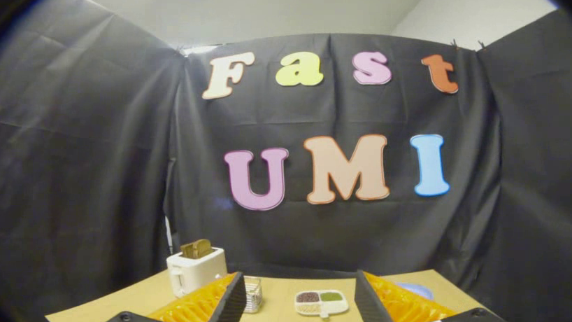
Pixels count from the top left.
Input: What's the depth to point (470,88)? A rough figure will do. Tell me briefly.
Output: The camera is 83 cm from point (470,88).
Input: Which one's nearer, point (144,293) or point (375,91)? Tell me briefly.
Output: Point (144,293) is the nearer one.
Input: Let me check the distance from point (352,152) to point (431,260). A rough figure will do. Tell me briefly.
Output: My estimate is 64 cm.
Input: Estimate depth: point (410,140). A rough figure will do. Tell me briefly.
Output: Somewhere near 87 cm.
Input: Looking at this photo, what's the depth of point (331,113)? A rough figure will do. Tell me briefly.
Output: 97 cm, roughly.
Input: How far would I have to move to get from point (144,293) to point (331,113) in a straight line? A rough figure will do. Tell me briefly.
Output: Somewhere around 111 cm.
Input: What distance separates point (431,260) from the camera? A rough figure will do. Tell me briefly.
Output: About 73 cm.
